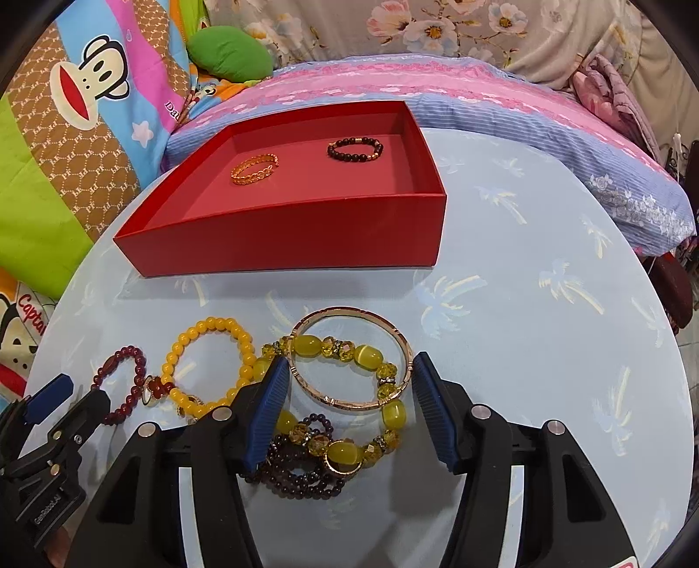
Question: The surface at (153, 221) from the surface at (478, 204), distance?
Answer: Roughly 282 millimeters in a straight line.

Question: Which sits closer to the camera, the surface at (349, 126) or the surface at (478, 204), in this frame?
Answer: Going with the surface at (478, 204).

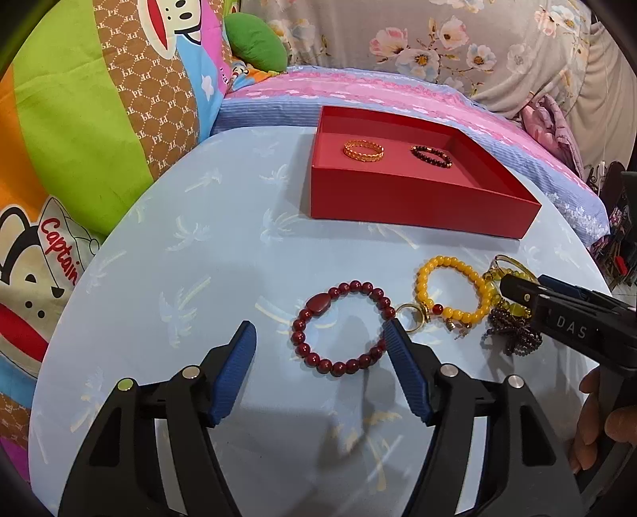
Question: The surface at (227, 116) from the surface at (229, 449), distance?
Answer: Roughly 535 millimeters in a straight line.

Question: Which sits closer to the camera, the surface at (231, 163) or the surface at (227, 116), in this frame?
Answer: Going with the surface at (231, 163).

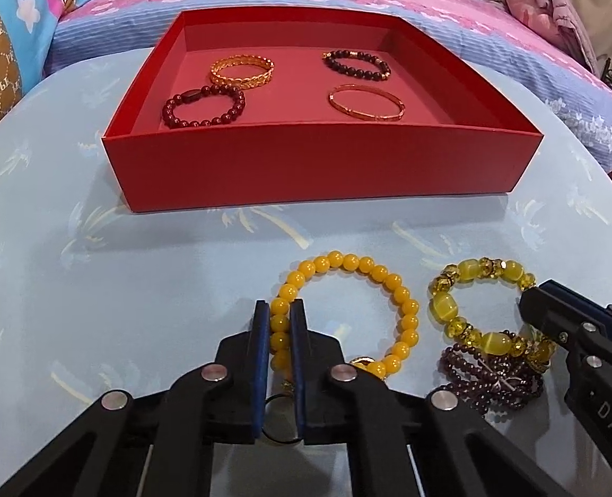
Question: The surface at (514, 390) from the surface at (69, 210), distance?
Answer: Roughly 240 millimeters in a straight line.

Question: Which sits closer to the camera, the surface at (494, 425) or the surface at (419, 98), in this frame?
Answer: Going with the surface at (494, 425).

